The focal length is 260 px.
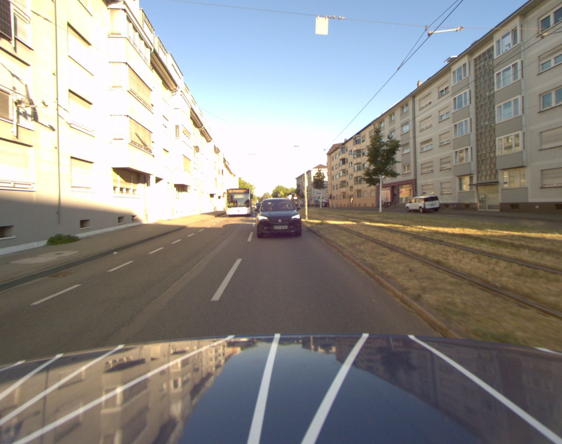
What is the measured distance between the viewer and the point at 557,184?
18111 mm

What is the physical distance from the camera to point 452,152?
27755 mm

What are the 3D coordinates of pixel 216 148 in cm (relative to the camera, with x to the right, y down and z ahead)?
(-1120, -1264, 4393)

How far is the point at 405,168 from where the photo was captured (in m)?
37.9

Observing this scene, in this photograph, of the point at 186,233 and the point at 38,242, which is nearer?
the point at 38,242

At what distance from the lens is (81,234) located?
35.8 feet

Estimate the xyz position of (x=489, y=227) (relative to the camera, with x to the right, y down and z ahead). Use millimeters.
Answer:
(8638, 201, 10961)

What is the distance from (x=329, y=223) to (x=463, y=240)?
25.5 feet

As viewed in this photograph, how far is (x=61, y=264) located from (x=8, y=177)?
11.2 ft

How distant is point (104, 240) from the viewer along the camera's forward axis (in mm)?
10835

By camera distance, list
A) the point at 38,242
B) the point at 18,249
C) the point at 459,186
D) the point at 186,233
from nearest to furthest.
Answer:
1. the point at 18,249
2. the point at 38,242
3. the point at 186,233
4. the point at 459,186

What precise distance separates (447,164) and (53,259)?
3364 cm

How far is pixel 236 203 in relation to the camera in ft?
91.0

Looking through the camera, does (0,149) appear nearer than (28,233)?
Yes

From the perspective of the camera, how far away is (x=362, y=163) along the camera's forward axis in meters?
52.5

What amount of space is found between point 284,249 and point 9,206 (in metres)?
8.45

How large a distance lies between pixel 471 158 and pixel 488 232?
19640 mm

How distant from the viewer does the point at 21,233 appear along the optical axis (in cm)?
813

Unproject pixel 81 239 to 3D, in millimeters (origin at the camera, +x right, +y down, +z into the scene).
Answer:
(-8386, 714, 10904)

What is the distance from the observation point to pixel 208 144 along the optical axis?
135 ft

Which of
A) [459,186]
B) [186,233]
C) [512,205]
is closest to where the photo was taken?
[186,233]

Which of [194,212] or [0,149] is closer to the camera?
[0,149]

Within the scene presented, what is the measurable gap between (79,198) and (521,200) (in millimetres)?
29035
